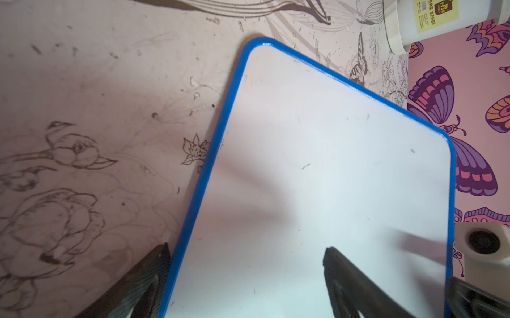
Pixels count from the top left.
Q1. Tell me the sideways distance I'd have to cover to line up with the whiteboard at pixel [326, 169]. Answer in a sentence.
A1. The lateral shift required before the jaws line up with the whiteboard at pixel [326, 169] is 6.0 centimeters to the right.

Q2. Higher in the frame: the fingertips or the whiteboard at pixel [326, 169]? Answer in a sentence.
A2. The whiteboard at pixel [326, 169] is higher in the frame.

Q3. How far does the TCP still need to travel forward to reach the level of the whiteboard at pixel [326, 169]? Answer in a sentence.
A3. In the gripper's forward direction, the gap from the tips to the whiteboard at pixel [326, 169] measures 5.3 centimeters.

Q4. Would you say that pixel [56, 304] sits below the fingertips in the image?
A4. Yes.

